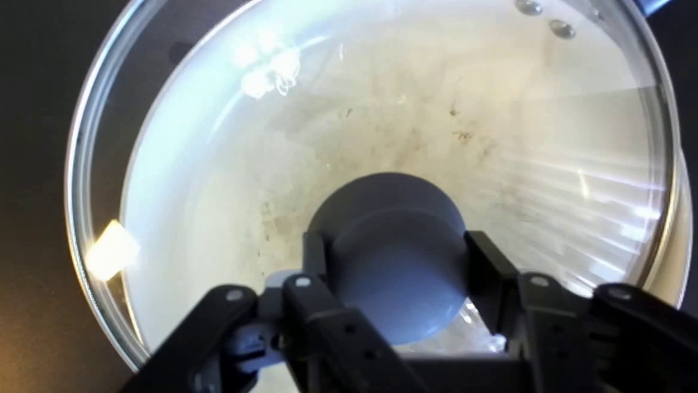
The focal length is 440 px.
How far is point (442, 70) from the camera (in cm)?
25.1
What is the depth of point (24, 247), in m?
0.298
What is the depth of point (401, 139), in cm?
26.4
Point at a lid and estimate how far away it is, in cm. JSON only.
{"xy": [498, 97], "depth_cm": 25.0}
